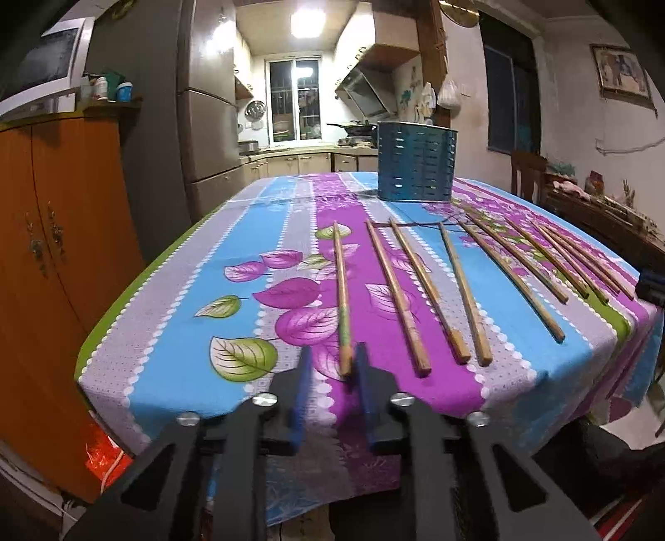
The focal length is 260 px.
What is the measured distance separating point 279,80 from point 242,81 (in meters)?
1.081

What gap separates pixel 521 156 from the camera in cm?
144.4

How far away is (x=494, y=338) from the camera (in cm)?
13.8

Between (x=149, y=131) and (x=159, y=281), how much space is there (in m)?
0.835

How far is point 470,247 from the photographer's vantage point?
25.4 centimetres

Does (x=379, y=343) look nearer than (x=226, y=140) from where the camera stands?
Yes

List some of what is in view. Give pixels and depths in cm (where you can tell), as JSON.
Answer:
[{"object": "grey refrigerator", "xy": [204, 112], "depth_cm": 72.5}, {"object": "orange cabinet", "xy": [54, 232]}, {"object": "blue perforated utensil holder", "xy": [417, 161], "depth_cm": 38.7}, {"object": "floral striped tablecloth", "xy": [174, 328], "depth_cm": 15.6}]

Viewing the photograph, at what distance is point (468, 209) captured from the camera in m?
0.395

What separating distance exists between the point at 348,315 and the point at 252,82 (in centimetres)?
387.7

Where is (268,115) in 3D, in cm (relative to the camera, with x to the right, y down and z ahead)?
(-88.7, -234.6, 294.6)

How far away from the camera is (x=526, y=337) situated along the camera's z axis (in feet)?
0.439

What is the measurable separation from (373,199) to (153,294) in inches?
14.75

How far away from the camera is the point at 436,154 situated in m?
0.380

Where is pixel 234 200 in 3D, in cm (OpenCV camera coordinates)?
(-20.4, -17.4, 49.2)

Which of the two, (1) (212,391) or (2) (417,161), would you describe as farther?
(2) (417,161)

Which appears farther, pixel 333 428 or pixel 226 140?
pixel 226 140

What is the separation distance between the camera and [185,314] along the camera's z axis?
170 millimetres

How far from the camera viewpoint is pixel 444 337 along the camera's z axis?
143 mm
